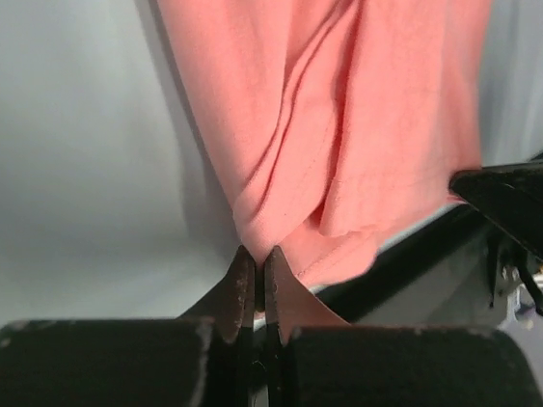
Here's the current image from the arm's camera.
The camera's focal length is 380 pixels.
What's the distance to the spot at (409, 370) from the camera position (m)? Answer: 0.030
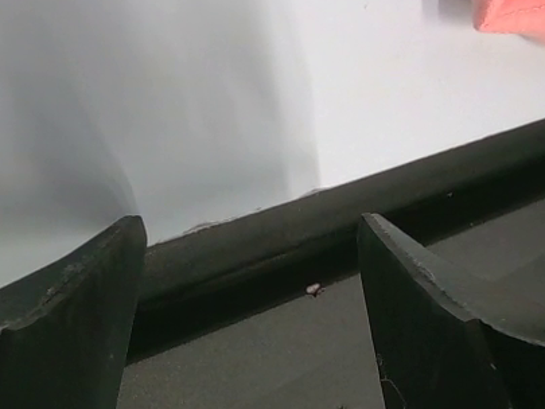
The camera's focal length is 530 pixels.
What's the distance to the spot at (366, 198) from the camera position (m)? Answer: 0.190
